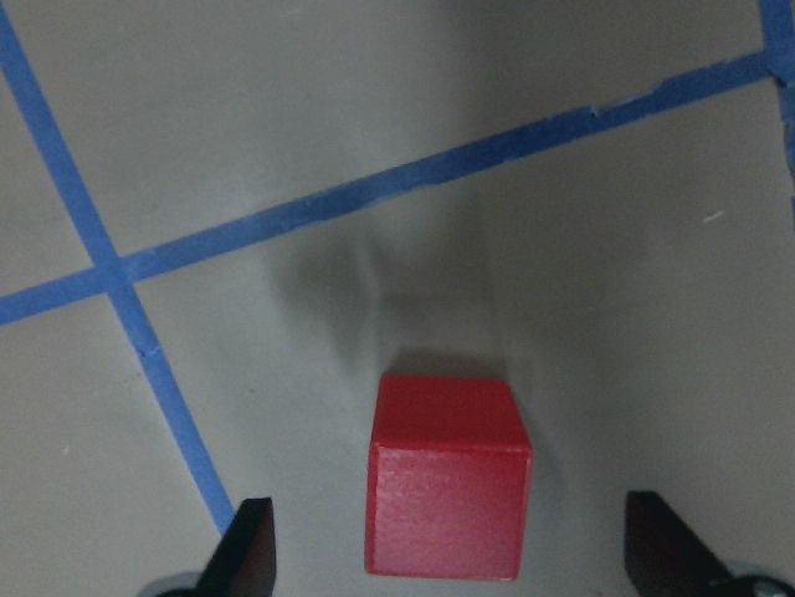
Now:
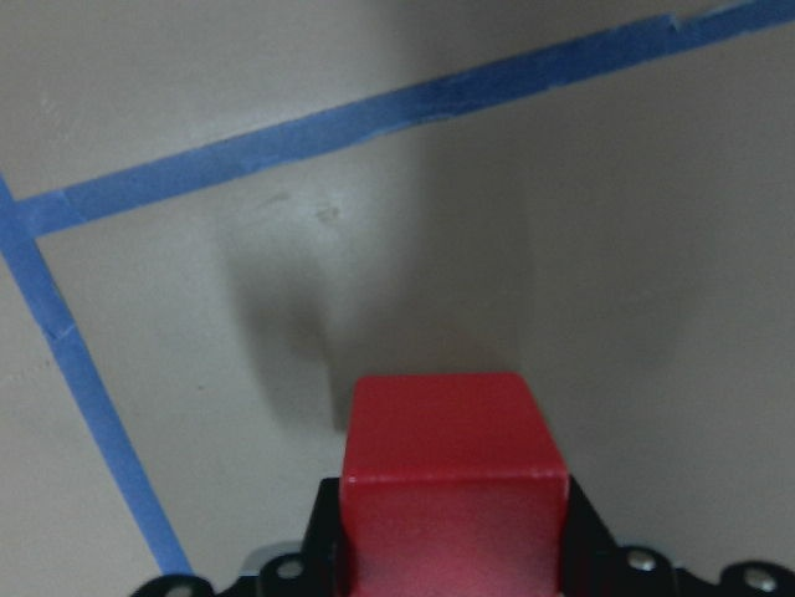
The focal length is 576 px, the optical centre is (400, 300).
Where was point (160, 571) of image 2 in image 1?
[221, 537]
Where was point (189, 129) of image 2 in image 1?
[243, 202]
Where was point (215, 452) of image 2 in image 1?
[264, 441]
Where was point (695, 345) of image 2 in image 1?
[631, 349]
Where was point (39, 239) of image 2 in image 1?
[135, 284]
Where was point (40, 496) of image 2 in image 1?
[131, 479]
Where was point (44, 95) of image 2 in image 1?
[140, 181]
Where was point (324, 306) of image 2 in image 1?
[344, 327]
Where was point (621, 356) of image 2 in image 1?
[574, 359]
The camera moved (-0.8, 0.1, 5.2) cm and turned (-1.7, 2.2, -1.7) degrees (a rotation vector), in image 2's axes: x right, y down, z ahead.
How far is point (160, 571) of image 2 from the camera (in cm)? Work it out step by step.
Same point in image 1: (221, 537)
Lens distortion: small
With the camera's turn undone = (221, 537) rotated by (1.7, -2.2, 1.7) degrees = (192, 514)
Parallax in y = 514 - 571 = -57 px
Pixels from centre = 514 - 300 = 214 px
Depth = (focal length * move down - pixels from centre * move ahead) / parallax = (576 * 0.1 - 214 * 5.2) / (-57) = (57.6 - 1112.8) / (-57) = -1055.2 / (-57) = 18.5 cm
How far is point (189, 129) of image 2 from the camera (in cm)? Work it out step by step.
Same point in image 1: (243, 202)
Lens distortion: small
With the camera's turn undone = (243, 202) rotated by (1.7, -2.2, 1.7) degrees = (221, 178)
Parallax in y = 178 - 129 = 49 px
Pixels from centre = 178 - 300 = -122 px
Depth = (focal length * move down - pixels from centre * move ahead) / parallax = (576 * 0.1 - (-122) * 5.2) / 49 = (57.6 - (-634.4)) / 49 = 692 / 49 = 14.1 cm
